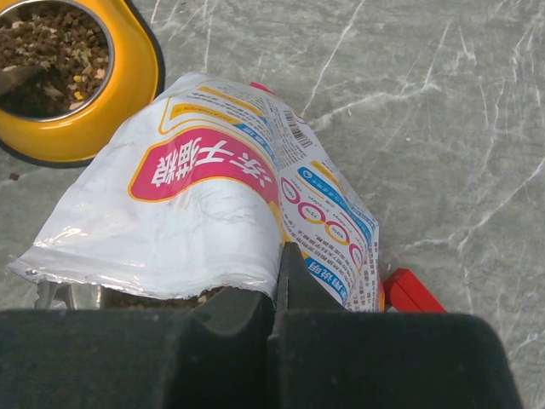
Which is nearer to the camera, would you say: the spot at (489, 134) or the spot at (41, 253)?
1: the spot at (489, 134)
2: the spot at (41, 253)
Answer: 2
Could you check which is nearer to the camera, the spot at (422, 132) or the red brick at pixel (410, 294)?
1: the red brick at pixel (410, 294)
2: the spot at (422, 132)
Answer: 1
Please report the distance between the lens and the spot at (30, 195).
1: 909 millimeters
2: 426 millimeters
Answer: 2
